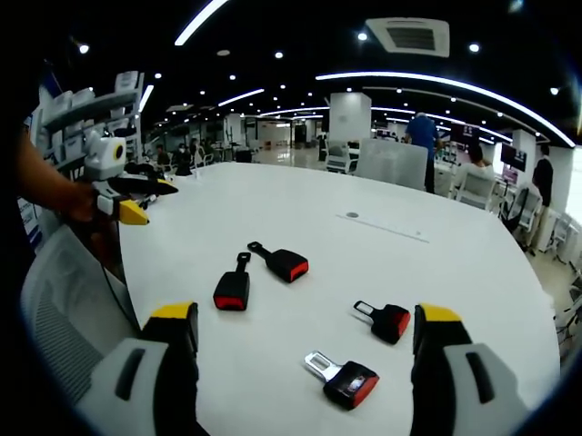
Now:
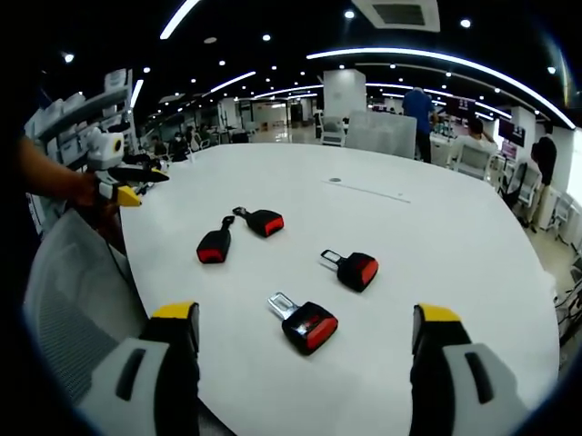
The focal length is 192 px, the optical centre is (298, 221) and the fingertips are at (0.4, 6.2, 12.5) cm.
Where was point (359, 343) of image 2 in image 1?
[396, 394]
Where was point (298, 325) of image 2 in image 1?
[343, 387]
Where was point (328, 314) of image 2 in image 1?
[372, 373]
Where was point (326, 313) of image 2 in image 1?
[370, 373]
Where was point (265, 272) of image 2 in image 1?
[293, 324]
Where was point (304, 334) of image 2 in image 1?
[350, 395]
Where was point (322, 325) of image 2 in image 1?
[367, 384]
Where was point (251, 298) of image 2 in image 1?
[283, 355]
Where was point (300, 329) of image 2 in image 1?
[345, 390]
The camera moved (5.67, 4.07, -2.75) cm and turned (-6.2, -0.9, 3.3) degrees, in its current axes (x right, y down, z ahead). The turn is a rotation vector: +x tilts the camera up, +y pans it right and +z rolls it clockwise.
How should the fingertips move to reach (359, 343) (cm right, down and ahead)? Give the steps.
In image 1: (396, 394)
Lens distortion: too large to triangulate
Estimated depth ~ 17.6 cm
Right of the camera ~ 6.9 cm
Down from the camera ~ 13.8 cm
From the fingertips = (right, down, depth) - fingertips = (6.9, 13.8, 17.6) - (0.4, 6.2, 12.5) = (6.5, 7.6, 5.1) cm
Would closing now pinch that exact spot? no
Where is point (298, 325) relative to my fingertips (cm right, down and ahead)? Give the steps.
In image 1: (343, 387)
Lens distortion: too large to triangulate
Estimated depth ~ 17.8 cm
Right of the camera ~ 0.0 cm
Down from the camera ~ 10.8 cm
From the fingertips = (right, down, depth) - fingertips = (0.0, 10.8, 17.8) - (0.4, 6.2, 12.5) = (-0.4, 4.6, 5.3) cm
Would closing now pinch that exact spot? no
